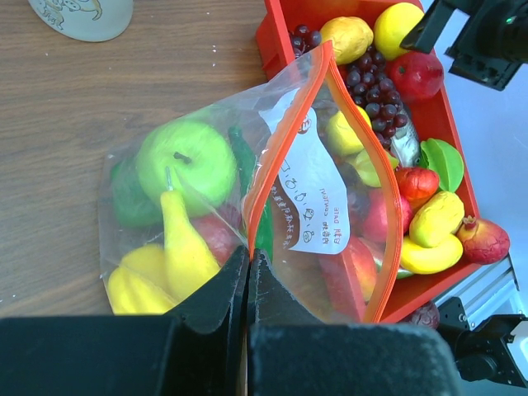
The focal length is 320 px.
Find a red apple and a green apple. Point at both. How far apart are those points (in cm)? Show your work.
Red apple: pixel (417, 72), depth ≈ 46.2 cm
Green apple: pixel (186, 148), depth ≈ 24.6 cm
Difference in the image plane ≈ 31.4 cm
Depth difference = 46.2 - 24.6 = 21.6 cm
Total distance = √(difference in the image plane² + depth difference²) = √(31.4² + 21.6²) = 38.1 cm
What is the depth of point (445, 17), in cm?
36.2
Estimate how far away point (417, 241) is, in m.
0.424
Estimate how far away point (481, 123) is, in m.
0.636
